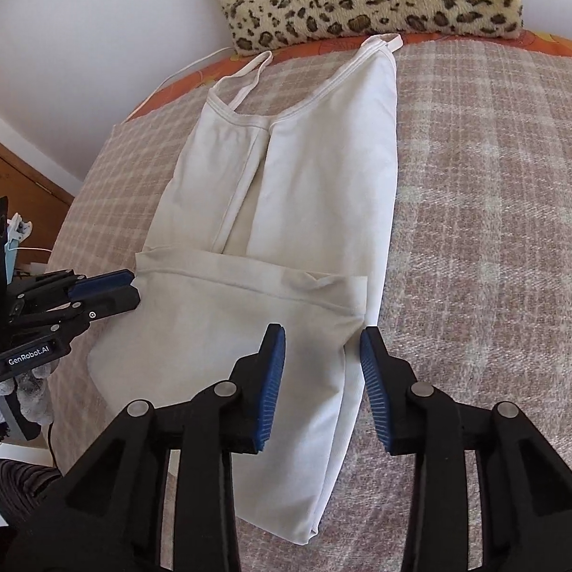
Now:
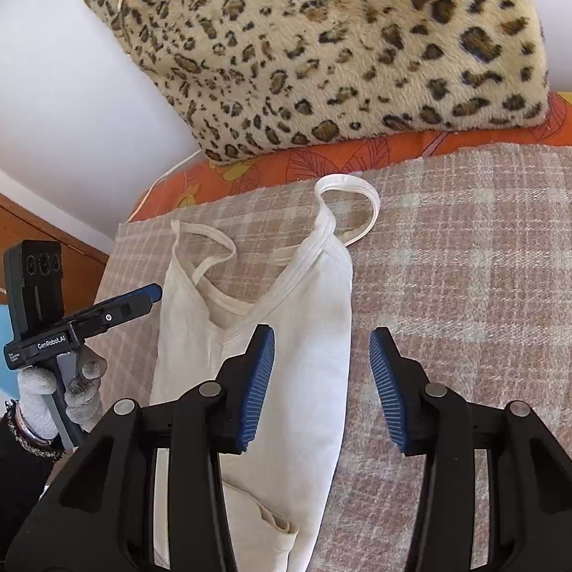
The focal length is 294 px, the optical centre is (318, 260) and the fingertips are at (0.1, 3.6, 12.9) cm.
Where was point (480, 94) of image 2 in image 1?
[476, 10]
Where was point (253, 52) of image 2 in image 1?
out of view
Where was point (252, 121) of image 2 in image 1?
[297, 12]
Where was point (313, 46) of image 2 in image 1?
out of view
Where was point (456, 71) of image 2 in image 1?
out of view
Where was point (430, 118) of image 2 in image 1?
[440, 21]
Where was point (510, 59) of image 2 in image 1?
out of view
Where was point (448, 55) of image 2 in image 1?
out of view
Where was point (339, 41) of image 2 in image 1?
out of view
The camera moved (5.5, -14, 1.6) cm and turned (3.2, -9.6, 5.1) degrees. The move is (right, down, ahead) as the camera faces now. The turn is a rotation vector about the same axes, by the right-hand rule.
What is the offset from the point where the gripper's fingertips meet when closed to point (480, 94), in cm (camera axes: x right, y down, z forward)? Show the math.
In image 1: (476, 10)
Lens distortion: too large to triangulate
Depth ≈ 14.1 cm
Right of the camera ≈ 10.1 cm
Down from the camera ≈ -10.3 cm
From the fingertips = (right, down, depth) - fingertips = (10.1, -10.3, 14.1) - (0.1, 3.6, 12.9) = (10.0, -13.9, 1.2) cm
Would the fingertips close on that exact spot? no
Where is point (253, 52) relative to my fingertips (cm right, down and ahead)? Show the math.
In image 1: out of view, so can't triangulate
Depth ≈ 18.5 cm
Right of the camera ≈ -5.1 cm
Down from the camera ≈ -16.4 cm
From the fingertips = (right, down, depth) - fingertips = (-5.1, -16.4, 18.5) - (0.1, 3.6, 12.9) = (-5.2, -20.0, 5.6) cm
Would the fingertips close on that exact spot? no
